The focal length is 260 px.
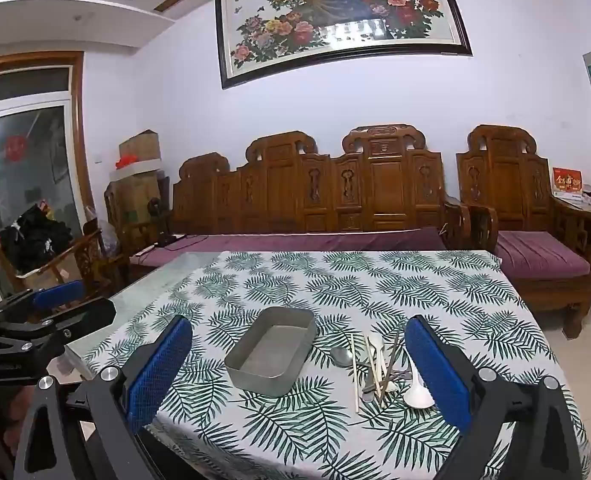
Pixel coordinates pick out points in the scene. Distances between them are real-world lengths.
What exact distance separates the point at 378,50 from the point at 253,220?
1463mm

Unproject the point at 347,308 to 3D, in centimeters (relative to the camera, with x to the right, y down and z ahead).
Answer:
(13.1, 17.0, 63.3)

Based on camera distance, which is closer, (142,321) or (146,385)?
(146,385)

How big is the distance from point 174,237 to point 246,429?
1.97 meters

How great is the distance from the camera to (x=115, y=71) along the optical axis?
1.80 metres

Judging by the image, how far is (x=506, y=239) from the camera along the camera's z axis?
1050mm

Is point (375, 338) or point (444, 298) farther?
point (444, 298)

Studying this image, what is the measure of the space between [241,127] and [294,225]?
845 mm

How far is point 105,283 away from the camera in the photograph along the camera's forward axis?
1.26 m

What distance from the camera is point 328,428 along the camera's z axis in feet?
1.04

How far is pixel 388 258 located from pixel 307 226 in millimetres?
871

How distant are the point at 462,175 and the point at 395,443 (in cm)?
152.3

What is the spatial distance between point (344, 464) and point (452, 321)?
39.7 centimetres

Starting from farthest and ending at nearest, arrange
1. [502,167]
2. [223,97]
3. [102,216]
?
1. [102,216]
2. [223,97]
3. [502,167]

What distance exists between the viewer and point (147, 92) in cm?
200.6

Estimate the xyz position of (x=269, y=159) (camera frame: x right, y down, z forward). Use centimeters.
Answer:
(-18.2, -56.2, 177.0)

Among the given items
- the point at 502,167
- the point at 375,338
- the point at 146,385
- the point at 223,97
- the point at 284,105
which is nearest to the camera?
the point at 146,385

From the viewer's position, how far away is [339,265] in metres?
0.89

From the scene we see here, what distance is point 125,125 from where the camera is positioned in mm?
2060

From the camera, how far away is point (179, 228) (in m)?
2.15

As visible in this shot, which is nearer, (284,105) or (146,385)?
(146,385)

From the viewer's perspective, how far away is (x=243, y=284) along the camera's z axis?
0.84 m

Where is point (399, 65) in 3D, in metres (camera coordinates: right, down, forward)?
(0.651, -1.106, 1.297)
